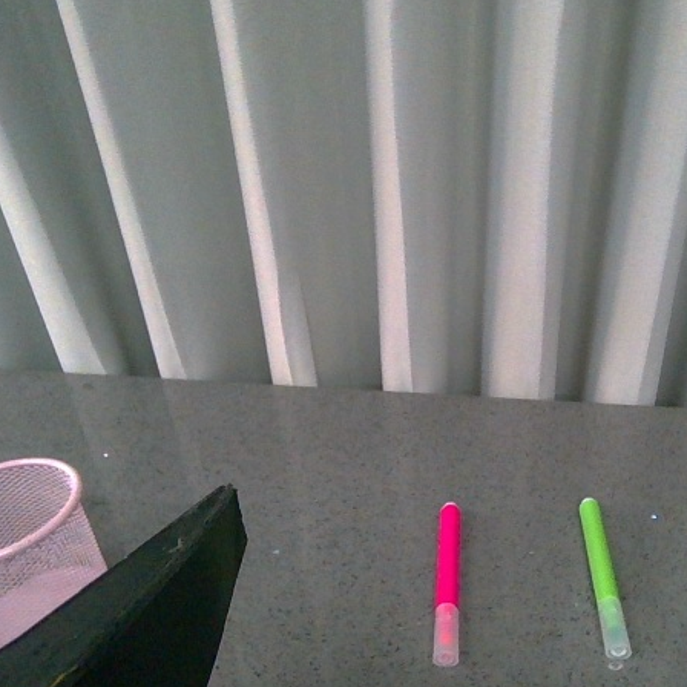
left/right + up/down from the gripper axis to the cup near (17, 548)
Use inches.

The gripper should go 8.9 in left and 6.6 in down.

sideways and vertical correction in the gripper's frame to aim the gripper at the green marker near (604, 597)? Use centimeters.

Go 10.6 cm right and 26.5 cm down.

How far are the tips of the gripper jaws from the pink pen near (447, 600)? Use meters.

Close to 0.329 m.

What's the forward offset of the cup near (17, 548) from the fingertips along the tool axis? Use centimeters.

Around 15.0 cm forward.

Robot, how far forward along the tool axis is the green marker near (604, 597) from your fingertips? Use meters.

Estimated 0.200 m.

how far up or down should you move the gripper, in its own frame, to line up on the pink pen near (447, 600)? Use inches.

Go 10.4 in down.

